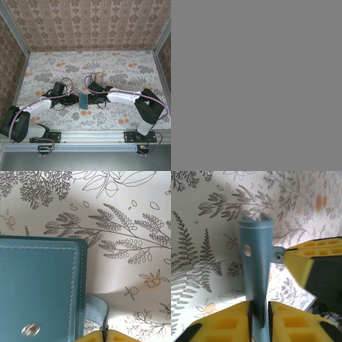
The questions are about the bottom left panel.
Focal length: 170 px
Query: Taking depth into account, what's the distance between the silver snap at <30, 329> and the teal-blue wallet at <14, 301>, in inches?
Result: Close to 0.9 in.
Query: How wide is the silver snap at <30, 329> where the fingers would close on it, in inches?
Result: About 0.4 in.
Query: How far from the camera would you say the silver snap at <30, 329> is, in inches?
Result: Around 4.1 in.
